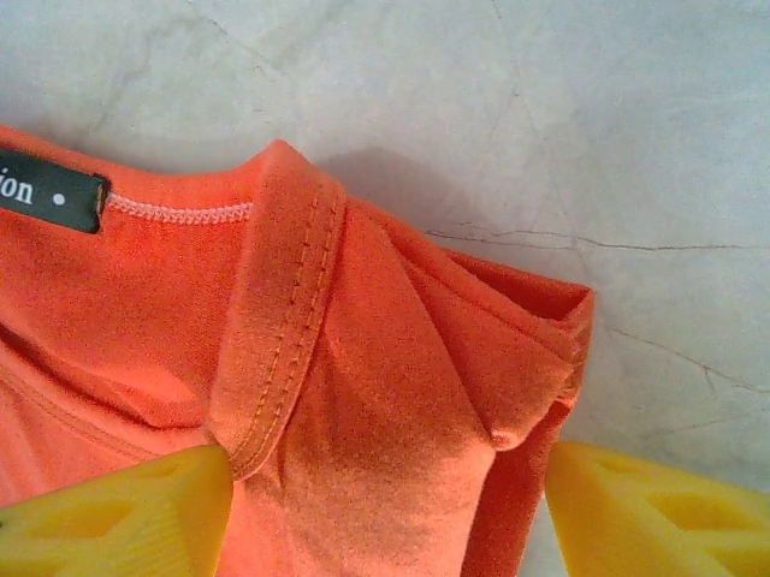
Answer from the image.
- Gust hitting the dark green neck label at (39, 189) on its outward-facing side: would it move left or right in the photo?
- Right
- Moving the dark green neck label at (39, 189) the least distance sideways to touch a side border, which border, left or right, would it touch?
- Left
